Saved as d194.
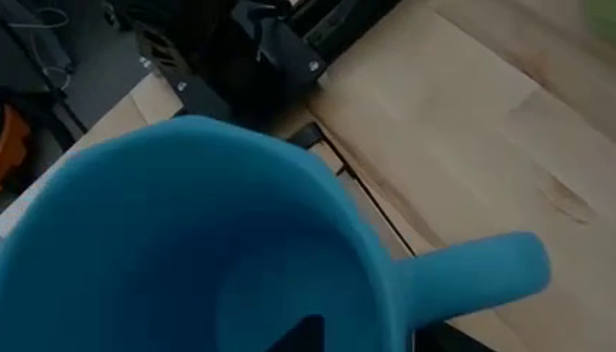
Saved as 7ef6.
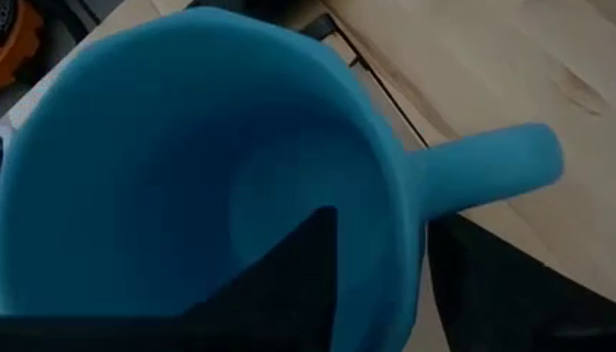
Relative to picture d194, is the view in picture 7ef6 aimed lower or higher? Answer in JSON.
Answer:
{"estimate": "lower"}
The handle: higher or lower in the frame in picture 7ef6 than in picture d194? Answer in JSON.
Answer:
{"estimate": "higher"}
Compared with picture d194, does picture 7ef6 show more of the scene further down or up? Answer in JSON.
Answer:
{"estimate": "down"}
